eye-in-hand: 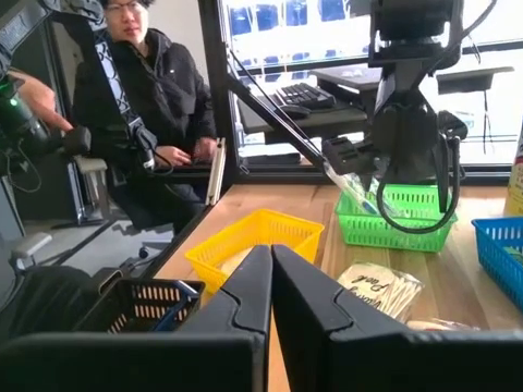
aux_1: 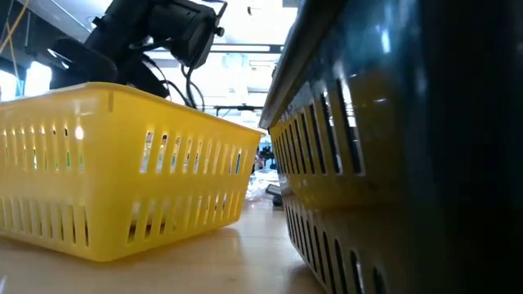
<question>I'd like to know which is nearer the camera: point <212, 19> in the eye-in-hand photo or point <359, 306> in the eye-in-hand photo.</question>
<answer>point <359, 306> in the eye-in-hand photo</answer>
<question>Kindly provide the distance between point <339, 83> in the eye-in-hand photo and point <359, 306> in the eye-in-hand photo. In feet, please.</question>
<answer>4.0 feet</answer>
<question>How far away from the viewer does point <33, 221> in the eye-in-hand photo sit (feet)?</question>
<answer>8.9 feet</answer>
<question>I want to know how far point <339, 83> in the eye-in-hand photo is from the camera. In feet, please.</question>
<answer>3.9 feet</answer>
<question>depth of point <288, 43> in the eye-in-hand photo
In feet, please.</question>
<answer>10.9 feet</answer>
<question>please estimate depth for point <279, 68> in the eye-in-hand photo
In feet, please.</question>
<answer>11.2 feet</answer>
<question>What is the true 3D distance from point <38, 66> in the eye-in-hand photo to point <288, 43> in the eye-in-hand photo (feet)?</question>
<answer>6.9 feet</answer>
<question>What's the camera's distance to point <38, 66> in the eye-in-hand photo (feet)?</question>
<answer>7.7 feet</answer>
